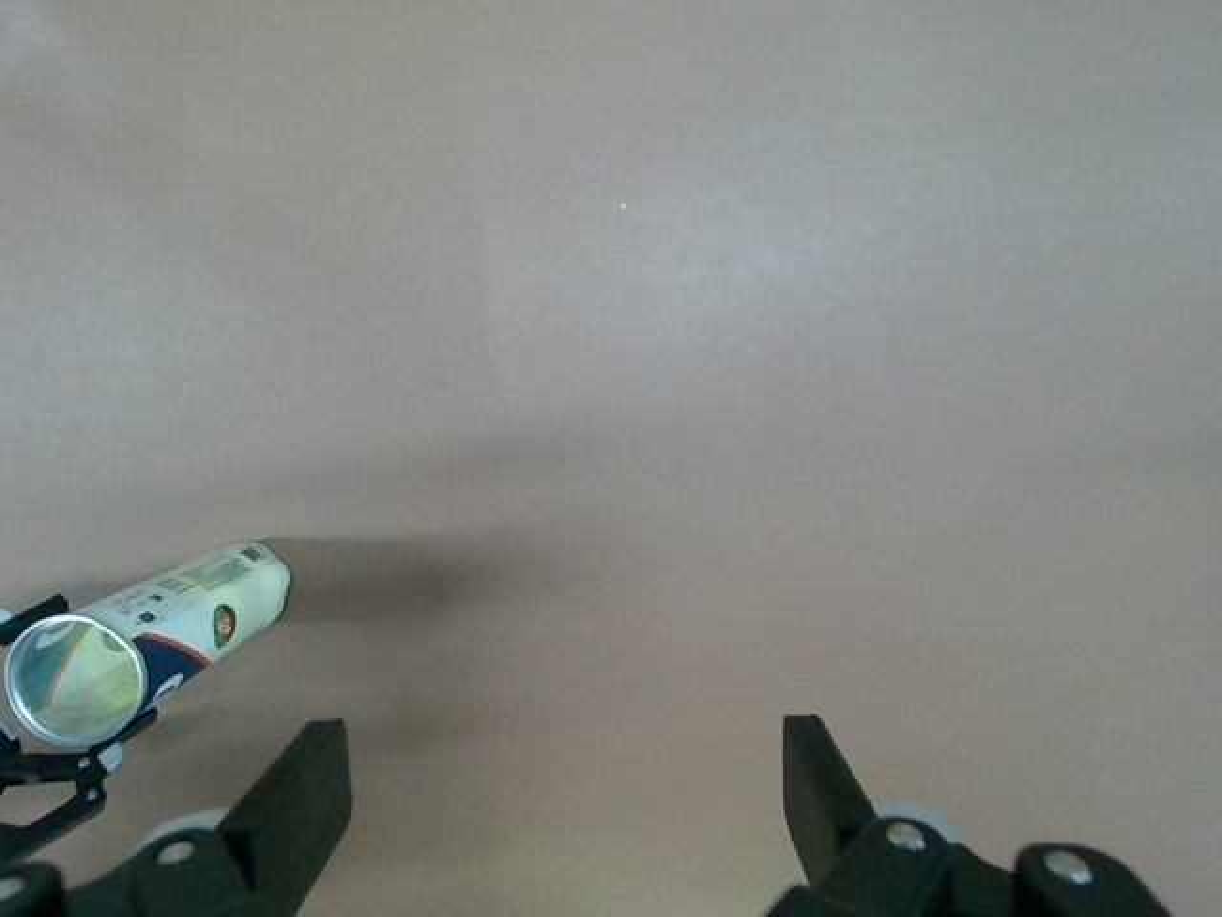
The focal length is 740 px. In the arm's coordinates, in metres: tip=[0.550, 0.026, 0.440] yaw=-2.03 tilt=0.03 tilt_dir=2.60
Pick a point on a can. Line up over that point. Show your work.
Can: at (86, 669)
Going straight down, the gripper lands at: (598, 453)
Gap right in the image: about -0.319 m
Gap up in the image: about -0.111 m
Image right, in the arm's axes = (cos(yaw), sin(yaw)) = (cos(-2.03), sin(-2.03)) = (-0.443, -0.896)
Image up, in the arm's axes = (-sin(yaw), cos(yaw)) = (0.896, -0.443)
Move = gap right * image right + gap up * image up = -0.319 * (-0.443, -0.896) + (-0.111) * (0.896, -0.443) = (0.042, 0.335) m
Target = tip + move = (0.550, 0.026) + (0.042, 0.335) = (0.592, 0.361) m
Length of the move = sqrt(0.042^2 + 0.335^2) = 0.338 m
Already lined up (within 0.02 m)? 0.338 >= 0.02, so no
